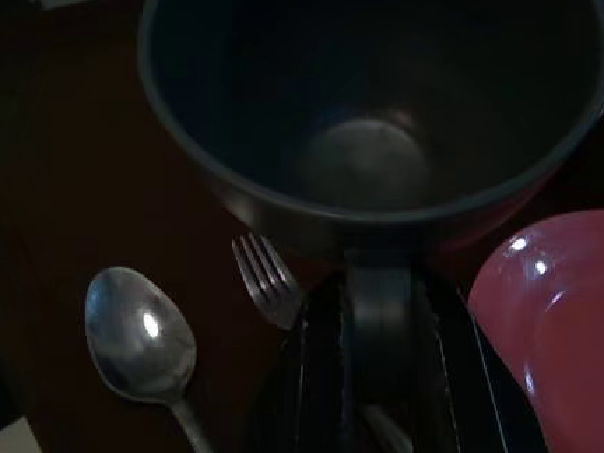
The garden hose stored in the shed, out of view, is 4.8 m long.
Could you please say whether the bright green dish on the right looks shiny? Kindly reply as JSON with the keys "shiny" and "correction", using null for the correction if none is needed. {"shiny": true, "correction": "The dish on the right is pinkish red, not bright green."}
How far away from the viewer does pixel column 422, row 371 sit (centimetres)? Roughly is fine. 8
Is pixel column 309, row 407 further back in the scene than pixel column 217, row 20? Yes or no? no
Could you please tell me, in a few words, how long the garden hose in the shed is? 4.8 m
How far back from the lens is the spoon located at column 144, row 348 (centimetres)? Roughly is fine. 28
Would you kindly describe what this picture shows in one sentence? In dim light, a black gripper is at a dark grey cup or bowl above a dark brown surface, with a metal spoon, a fork and a pinkish-red dish nearby.
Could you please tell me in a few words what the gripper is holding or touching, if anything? A dark grey cup or bowl
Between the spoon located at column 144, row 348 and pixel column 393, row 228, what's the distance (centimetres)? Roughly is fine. 23
